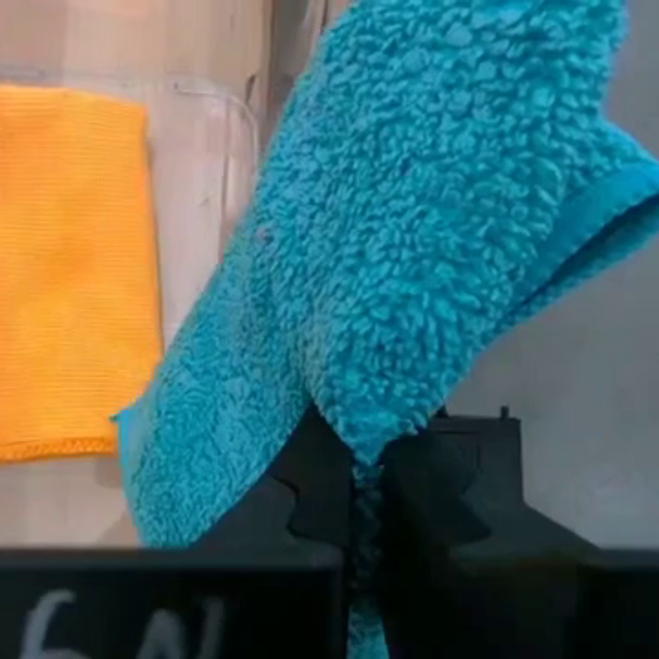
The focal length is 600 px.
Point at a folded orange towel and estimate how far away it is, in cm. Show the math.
Location: (24, 257)
Endpoints: (11, 462), (49, 87)
Apparent size = √((49 − 11)² + (462 − 87)²) = 377 px
Actual size ≈ 15.3 cm
Distance from the camera = focal length × actual size ÷ apparent size = 600 × 15.3 ÷ 377 = 24.4 cm
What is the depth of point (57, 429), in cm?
23.3
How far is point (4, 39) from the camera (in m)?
0.275
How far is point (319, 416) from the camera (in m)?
0.097
